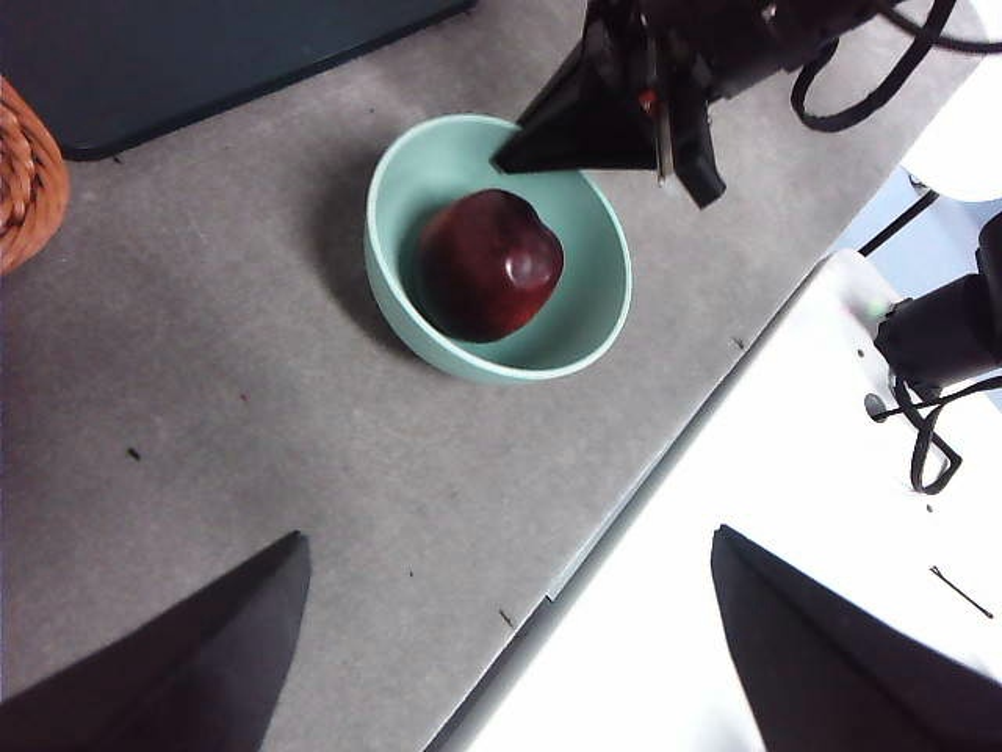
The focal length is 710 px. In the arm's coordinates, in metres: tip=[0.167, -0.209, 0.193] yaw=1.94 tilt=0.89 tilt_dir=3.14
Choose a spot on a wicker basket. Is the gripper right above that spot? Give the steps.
Wicker basket: at (33, 168)
Where the gripper would land: (325, 641)
Error right in the image ≈ -0.115 m
Error up in the image ≈ 0.123 m
Image right, in the arm's axes = (cos(yaw), sin(yaw)) = (cos(1.94), sin(1.94)) = (-0.361, 0.933)
Image up, in the arm's axes = (-sin(yaw), cos(yaw)) = (-0.933, -0.361)
Move = error right * image right + error up * image up = -0.115 * (-0.361, 0.933) + 0.123 * (-0.933, -0.361) = (-0.073, -0.152) m
Target = tip + move = (0.167, -0.209) + (-0.073, -0.152) = (0.094, -0.361) m
Length of the move = sqrt((-0.073)^2 + (-0.152)^2) = 0.169 m
Lined up (within 0.02 m)? 0.169 >= 0.02, so no
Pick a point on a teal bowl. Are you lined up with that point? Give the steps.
Teal bowl: at (436, 163)
Where the gripper would land: (325, 641)
Error right in the image ≈ 0.017 m
Error up in the image ≈ 0.197 m
Image right, in the arm's axes = (cos(yaw), sin(yaw)) = (cos(1.94), sin(1.94)) = (-0.361, 0.933)
Image up, in the arm's axes = (-sin(yaw), cos(yaw)) = (-0.933, -0.361)
Move = error right * image right + error up * image up = 0.017 * (-0.361, 0.933) + 0.197 * (-0.933, -0.361) = (-0.190, -0.055) m
Target = tip + move = (0.167, -0.209) + (-0.190, -0.055) = (-0.023, -0.264) m
Length of the move = sqrt((-0.190)^2 + (-0.055)^2) = 0.198 m
Lined up (within 0.02 m)? 0.198 >= 0.02, so no
